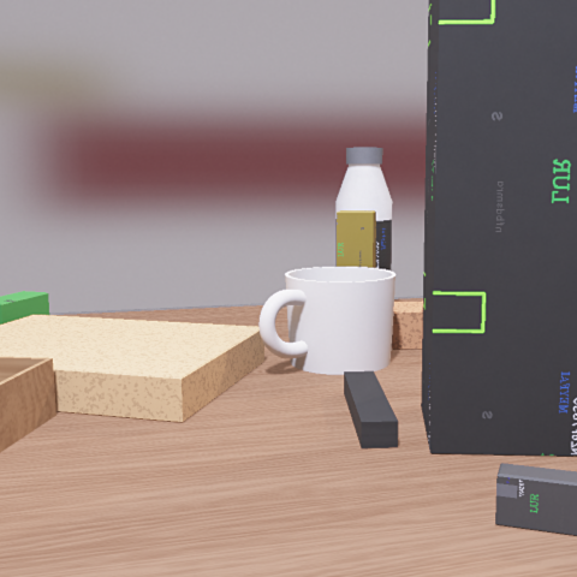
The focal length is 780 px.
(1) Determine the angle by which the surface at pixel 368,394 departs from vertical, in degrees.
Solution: About 90 degrees
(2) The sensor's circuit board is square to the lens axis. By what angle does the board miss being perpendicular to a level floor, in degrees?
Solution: About 9 degrees
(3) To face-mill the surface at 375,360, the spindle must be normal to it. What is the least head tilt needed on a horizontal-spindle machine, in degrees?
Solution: About 4 degrees
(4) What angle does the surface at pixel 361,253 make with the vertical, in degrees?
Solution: About 0 degrees
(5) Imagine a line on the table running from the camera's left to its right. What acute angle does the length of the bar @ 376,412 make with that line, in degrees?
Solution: About 89 degrees
